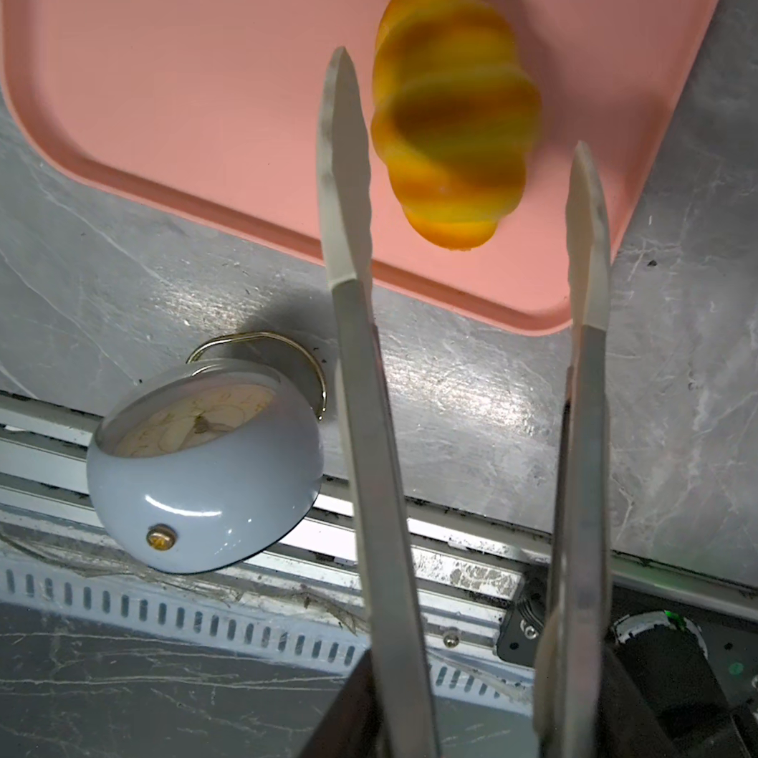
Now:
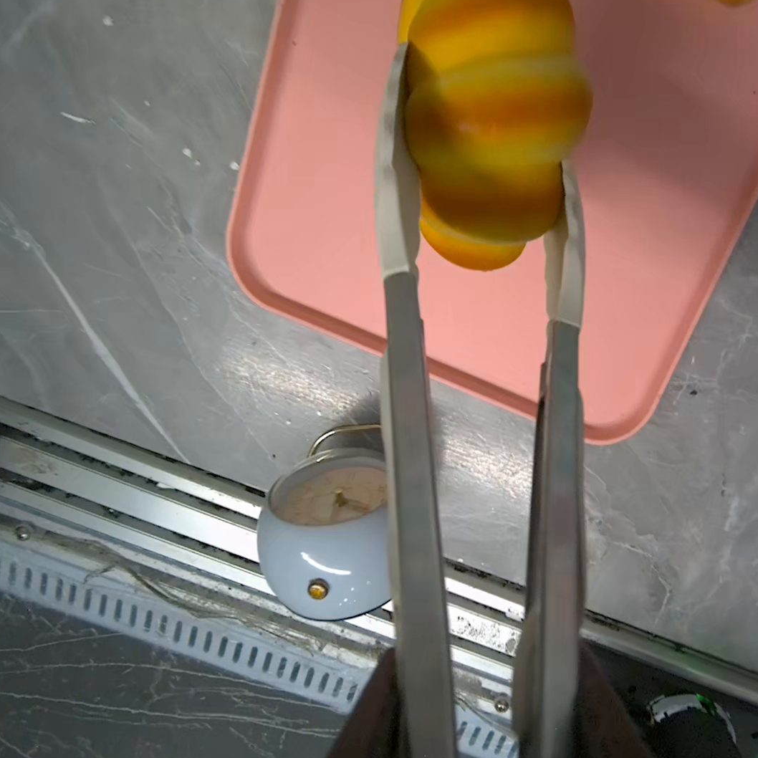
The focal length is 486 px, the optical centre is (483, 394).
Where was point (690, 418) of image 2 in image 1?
[648, 295]
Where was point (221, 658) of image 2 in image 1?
[125, 618]
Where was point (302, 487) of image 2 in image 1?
[160, 414]
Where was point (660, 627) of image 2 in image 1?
[622, 543]
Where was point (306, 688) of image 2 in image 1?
[231, 641]
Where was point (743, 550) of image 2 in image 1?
[714, 450]
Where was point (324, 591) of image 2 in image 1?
[169, 539]
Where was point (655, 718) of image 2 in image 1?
[619, 639]
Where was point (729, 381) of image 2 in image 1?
[695, 245]
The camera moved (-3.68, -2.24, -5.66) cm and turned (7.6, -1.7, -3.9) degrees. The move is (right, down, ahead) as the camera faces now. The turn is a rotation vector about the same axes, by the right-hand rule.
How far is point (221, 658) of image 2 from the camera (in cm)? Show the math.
Same point in image 1: (125, 618)
Lens distortion: small, but non-square pixels can throw off triangulation
Depth by eye ≈ 35.1 cm
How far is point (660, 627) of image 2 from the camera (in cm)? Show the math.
Same point in image 1: (622, 543)
Lens distortion: small, but non-square pixels can throw off triangulation
Depth by eye ≈ 34.6 cm
